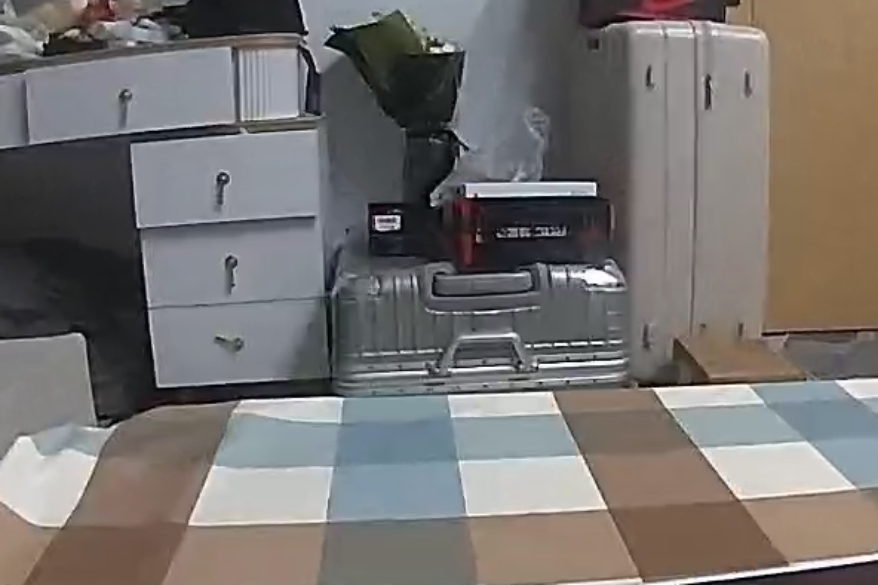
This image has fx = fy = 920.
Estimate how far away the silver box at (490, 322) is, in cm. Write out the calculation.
Actual span ≈ 46.6 cm
Opposite edges: (333, 326), (626, 319)
Span in pixels = √((626 − 333)² + (326 − 319)²) = 293 px
Depth = focal length × actual span / span in pixels = 920 × 46.6 / 293 = 146.3 cm
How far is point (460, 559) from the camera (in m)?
0.371
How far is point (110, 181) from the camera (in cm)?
191.8
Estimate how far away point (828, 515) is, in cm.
39.4
